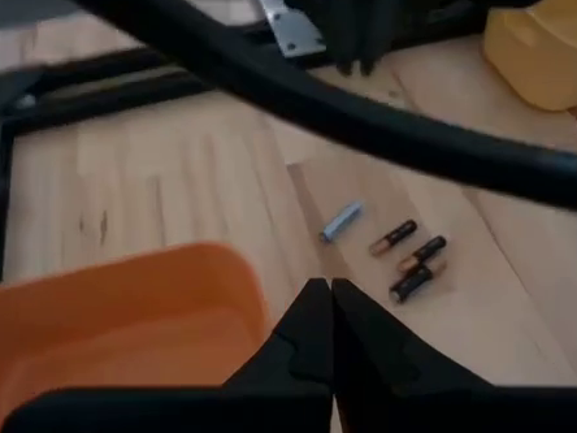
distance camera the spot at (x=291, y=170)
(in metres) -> The spot at (x=291, y=170) sits about 0.374 m away.
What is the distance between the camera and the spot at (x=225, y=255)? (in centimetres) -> Estimated at 26.3 cm.
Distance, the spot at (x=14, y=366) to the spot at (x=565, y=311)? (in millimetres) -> About 389 mm.
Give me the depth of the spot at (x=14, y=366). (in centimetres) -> Its depth is about 28.6 cm.
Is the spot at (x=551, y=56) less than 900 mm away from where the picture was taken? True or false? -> True.
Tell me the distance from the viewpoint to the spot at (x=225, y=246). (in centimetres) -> It's about 25.6 cm away.
